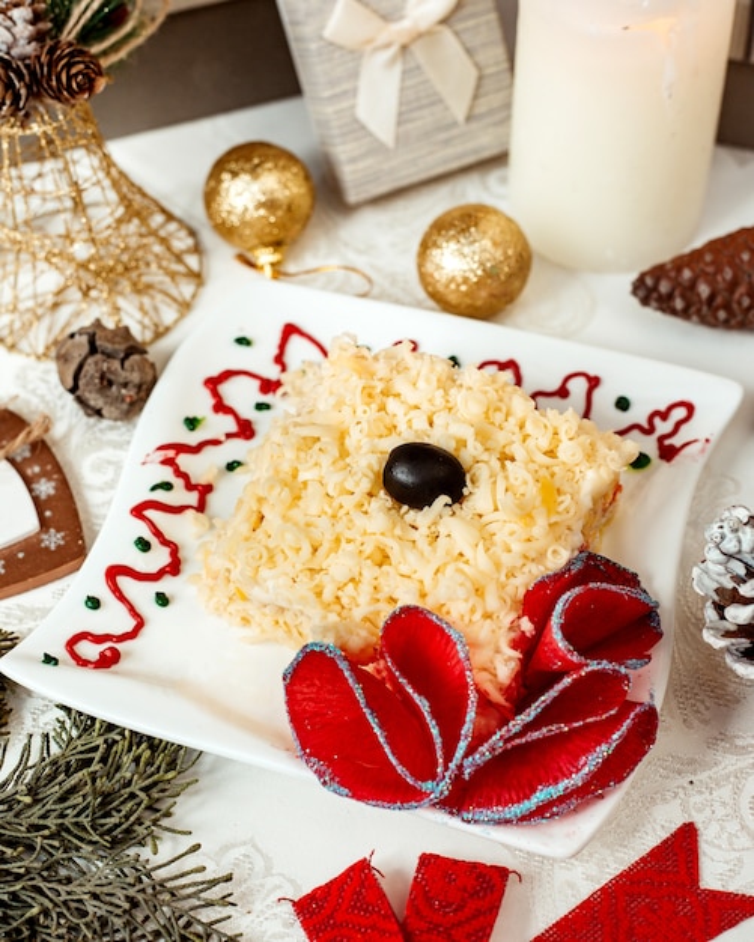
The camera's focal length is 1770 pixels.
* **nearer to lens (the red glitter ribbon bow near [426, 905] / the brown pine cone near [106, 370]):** the red glitter ribbon bow
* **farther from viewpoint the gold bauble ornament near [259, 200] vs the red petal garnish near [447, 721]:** the gold bauble ornament
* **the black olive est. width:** 2cm
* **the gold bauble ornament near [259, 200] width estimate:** 4cm
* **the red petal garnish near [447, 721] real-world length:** 10cm
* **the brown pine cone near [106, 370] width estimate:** 3cm
